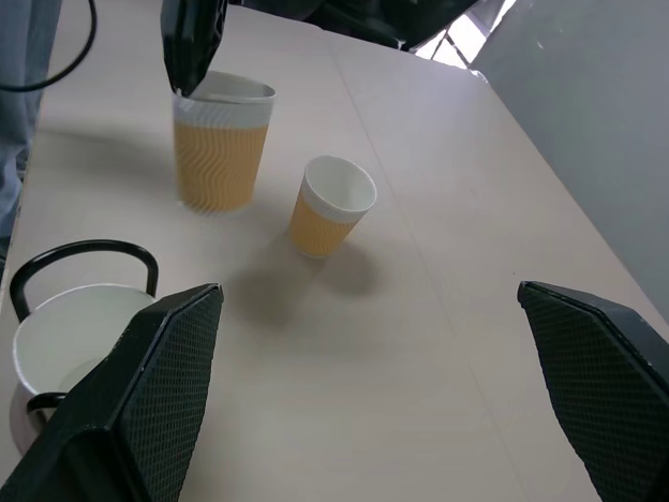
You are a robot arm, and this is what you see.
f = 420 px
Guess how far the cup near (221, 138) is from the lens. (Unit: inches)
10.6 inches
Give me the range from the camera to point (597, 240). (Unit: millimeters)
707 millimeters
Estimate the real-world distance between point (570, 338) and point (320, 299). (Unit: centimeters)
32.3 centimeters
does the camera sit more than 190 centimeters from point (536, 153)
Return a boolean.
false
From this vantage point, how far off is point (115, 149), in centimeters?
41.3 centimeters
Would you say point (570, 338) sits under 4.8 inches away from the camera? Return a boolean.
true
